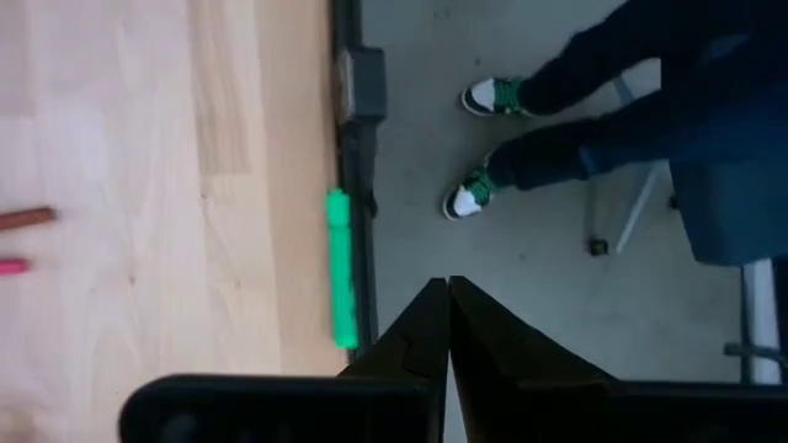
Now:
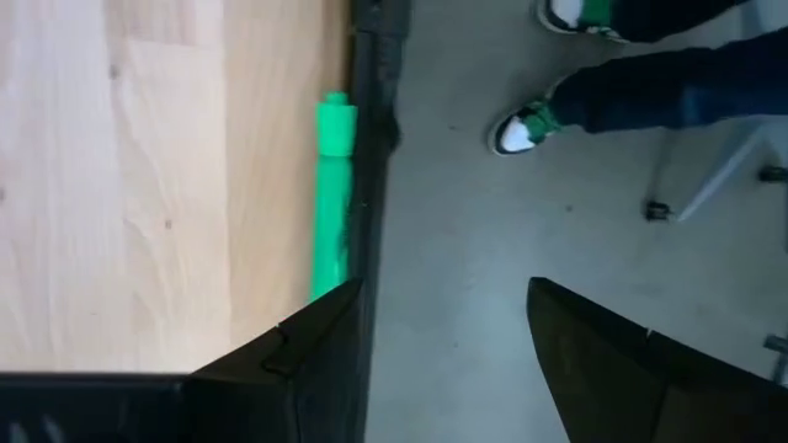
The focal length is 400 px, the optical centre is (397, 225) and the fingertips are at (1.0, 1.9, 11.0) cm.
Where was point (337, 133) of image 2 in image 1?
[339, 212]
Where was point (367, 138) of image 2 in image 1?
[357, 212]
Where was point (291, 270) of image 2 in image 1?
[317, 308]
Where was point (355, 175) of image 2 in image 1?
[352, 238]
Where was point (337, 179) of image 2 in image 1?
[342, 241]
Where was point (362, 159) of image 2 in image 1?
[355, 226]
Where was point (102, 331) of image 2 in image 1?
[194, 365]
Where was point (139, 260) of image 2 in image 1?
[219, 312]
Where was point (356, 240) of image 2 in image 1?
[358, 282]
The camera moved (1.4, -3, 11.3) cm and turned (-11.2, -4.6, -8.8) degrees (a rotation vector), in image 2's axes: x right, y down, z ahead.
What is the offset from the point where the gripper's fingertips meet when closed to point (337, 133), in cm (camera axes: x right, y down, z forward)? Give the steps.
Same point in image 1: (339, 212)
Lens distortion: small
With the camera's turn undone = (339, 212) rotated by (11.2, 4.6, 8.8) degrees = (379, 126)
Disparity in x = 379 - 337 = 42 px
Pixels from centre = 379 - 397 = -18 px
Depth = (focal length * move right - pixels from centre * move ahead) / disparity = (400 * 1.4 - (-18) * 11.3) / 42 = (560 - (-203.4)) / 42 = 763.4 / 42 = 18.2 cm
Right of the camera = (x - centre x) * depth / focal length = (337 - 397) * 18.2 / 400 = -2.7 cm
Down from the camera = (y - centre y) * depth / focal length = (133 - 225) * 18.2 / 400 = -4.2 cm
Offset = (right, down, depth) - fingertips = (-2.7, -4.2, 18.2) - (1.0, 1.9, 11.0) = (-3.7, -6.1, 7.2) cm
Is that point where the fingertips would close? no
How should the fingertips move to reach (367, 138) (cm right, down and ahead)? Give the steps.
Same point in image 1: (357, 212)
Lens distortion: small
With the camera's turn undone = (357, 212) rotated by (11.2, 4.6, 8.8) degrees = (397, 129)
Disparity in x = 397 - 367 = 30 px
Pixels from centre = 397 - 397 = 0 px
Depth = (focal length * move right - pixels from centre * move ahead) / disparity = (400 * 1.4 - 0 * 11.3) / 30 = (560 - 0) / 30 = 560 / 30 = 18.7 cm
Right of the camera = (x - centre x) * depth / focal length = (367 - 397) * 18.7 / 400 = -1.4 cm
Down from the camera = (y - centre y) * depth / focal length = (138 - 225) * 18.7 / 400 = -4.1 cm
Offset = (right, down, depth) - fingertips = (-1.4, -4.1, 18.7) - (1.0, 1.9, 11.0) = (-2.4, -6.0, 7.7) cm
Is that point where the fingertips would close? no
